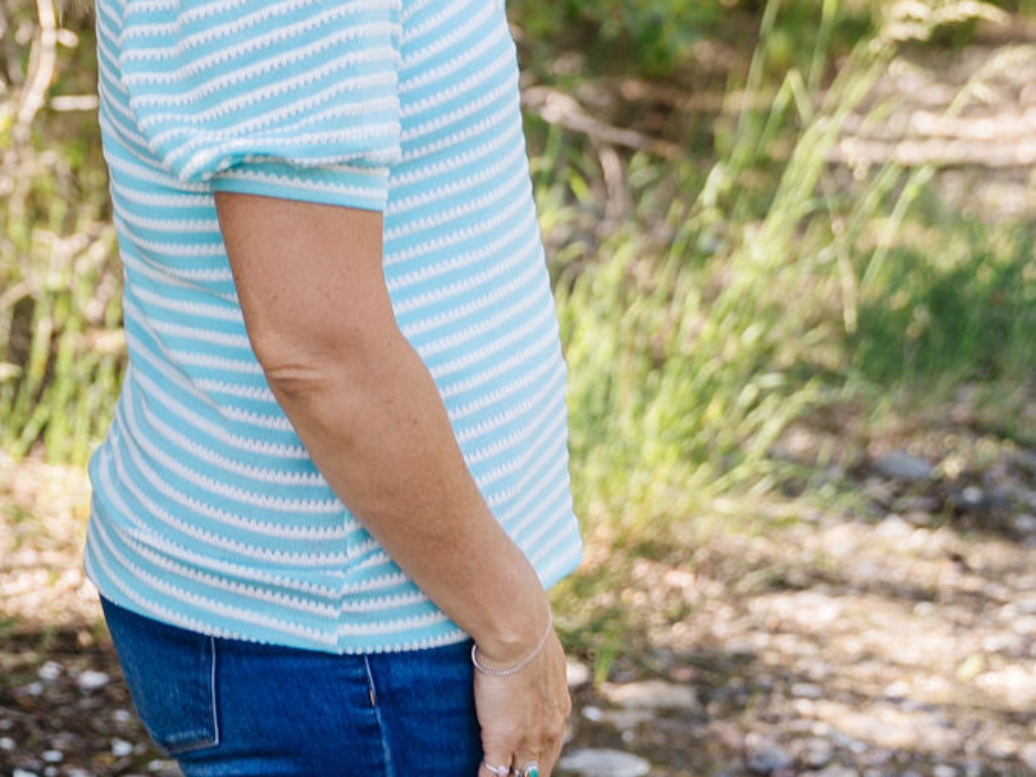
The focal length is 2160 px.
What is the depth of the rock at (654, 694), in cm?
377.7
